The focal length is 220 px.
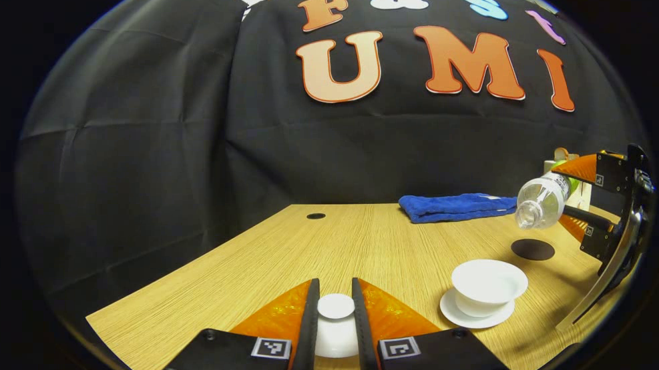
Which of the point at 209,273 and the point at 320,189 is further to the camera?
the point at 320,189

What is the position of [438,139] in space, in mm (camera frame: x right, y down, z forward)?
(349, -171, 611)

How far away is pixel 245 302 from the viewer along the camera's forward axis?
234 millimetres

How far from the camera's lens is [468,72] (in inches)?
19.90

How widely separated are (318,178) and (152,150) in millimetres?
570

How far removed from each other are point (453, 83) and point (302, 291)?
0.752 metres

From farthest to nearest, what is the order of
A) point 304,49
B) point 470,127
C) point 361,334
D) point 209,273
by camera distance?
point 304,49 > point 470,127 > point 209,273 > point 361,334

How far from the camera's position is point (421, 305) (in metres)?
0.211

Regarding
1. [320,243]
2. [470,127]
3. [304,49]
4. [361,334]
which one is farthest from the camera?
[304,49]

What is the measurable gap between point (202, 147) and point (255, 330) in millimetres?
720

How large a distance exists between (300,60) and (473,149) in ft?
2.401

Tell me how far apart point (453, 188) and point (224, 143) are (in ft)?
2.866

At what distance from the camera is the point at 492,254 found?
0.297 m

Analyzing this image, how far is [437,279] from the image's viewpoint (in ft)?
0.867

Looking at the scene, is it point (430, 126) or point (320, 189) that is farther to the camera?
point (320, 189)

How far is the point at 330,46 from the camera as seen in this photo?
2.132 ft

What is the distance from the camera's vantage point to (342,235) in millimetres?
494

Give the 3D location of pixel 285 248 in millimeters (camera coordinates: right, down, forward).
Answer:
(-94, 152, 428)

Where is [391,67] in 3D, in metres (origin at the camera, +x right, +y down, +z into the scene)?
(0.207, -0.453, 0.600)

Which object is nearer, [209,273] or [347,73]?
[209,273]

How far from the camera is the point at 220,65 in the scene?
66.0 cm

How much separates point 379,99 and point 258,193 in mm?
606

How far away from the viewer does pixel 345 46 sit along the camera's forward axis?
0.634 m
